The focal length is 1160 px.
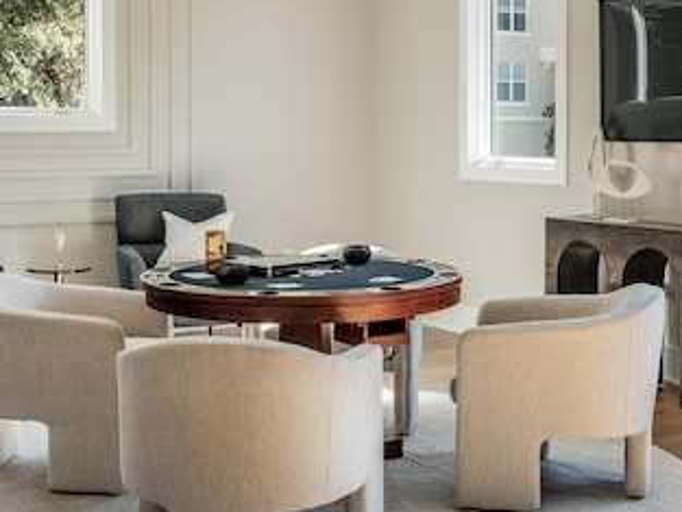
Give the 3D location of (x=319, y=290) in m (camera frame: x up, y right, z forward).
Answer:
(-0.11, -0.07, 3.78)

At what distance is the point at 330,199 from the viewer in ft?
24.7

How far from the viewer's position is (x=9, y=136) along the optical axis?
6327 millimetres

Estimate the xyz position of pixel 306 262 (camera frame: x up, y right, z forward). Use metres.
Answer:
(-0.02, -0.13, 4.43)

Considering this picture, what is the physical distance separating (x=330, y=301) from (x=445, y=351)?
9.07 ft

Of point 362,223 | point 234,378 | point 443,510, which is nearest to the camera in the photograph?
point 234,378

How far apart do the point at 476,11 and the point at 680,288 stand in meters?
2.38

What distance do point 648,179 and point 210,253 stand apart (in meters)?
2.31

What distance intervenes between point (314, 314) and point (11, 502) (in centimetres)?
115

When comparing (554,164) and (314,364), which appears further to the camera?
(554,164)

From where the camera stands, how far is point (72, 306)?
4.42 metres

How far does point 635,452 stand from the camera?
12.6 feet

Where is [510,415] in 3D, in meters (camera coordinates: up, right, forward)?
(-0.49, 0.53, 3.65)

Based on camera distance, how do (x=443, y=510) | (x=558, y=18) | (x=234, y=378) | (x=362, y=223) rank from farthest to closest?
(x=362, y=223)
(x=558, y=18)
(x=443, y=510)
(x=234, y=378)

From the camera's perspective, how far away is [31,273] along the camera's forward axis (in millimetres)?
6464

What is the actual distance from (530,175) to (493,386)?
2937mm

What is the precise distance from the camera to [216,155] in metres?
7.03

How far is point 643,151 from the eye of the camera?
5.73 meters

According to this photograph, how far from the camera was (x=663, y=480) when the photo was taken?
406cm

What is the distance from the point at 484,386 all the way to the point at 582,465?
798 millimetres

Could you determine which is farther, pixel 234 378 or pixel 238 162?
pixel 238 162

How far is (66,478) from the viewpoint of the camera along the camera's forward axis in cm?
386

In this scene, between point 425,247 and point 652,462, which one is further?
point 425,247
